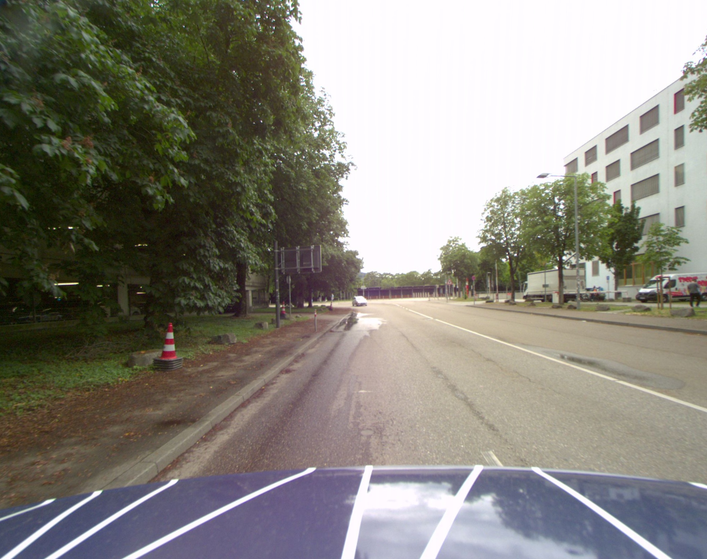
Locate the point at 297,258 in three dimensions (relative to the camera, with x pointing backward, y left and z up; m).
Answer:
(-15.99, 2.66, 0.96)

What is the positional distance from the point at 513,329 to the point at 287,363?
9.97 m

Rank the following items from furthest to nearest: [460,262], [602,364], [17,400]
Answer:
[460,262], [602,364], [17,400]

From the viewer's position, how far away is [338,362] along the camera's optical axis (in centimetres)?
839

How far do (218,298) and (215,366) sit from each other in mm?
2144

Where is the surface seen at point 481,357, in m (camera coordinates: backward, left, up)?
(-8.12, -3.33, -2.03)

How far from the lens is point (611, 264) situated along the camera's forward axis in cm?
3376

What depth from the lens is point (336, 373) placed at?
285 inches

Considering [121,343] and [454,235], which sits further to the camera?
[454,235]

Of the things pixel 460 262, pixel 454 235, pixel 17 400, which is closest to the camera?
pixel 17 400

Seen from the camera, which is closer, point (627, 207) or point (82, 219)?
point (82, 219)

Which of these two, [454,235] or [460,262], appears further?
[454,235]

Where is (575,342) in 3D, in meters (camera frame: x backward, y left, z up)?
(-9.61, -6.91, -1.96)

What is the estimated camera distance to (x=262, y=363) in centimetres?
804

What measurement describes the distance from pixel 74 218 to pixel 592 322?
1751cm

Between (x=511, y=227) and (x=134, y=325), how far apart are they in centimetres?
3003

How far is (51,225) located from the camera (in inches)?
174

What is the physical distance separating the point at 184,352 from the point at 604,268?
46646 millimetres

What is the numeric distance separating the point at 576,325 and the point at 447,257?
3454 centimetres

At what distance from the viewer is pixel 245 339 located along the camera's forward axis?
11856 mm

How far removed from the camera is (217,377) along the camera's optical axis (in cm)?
661

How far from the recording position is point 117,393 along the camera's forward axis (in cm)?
559

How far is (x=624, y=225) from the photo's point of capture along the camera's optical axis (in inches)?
1217
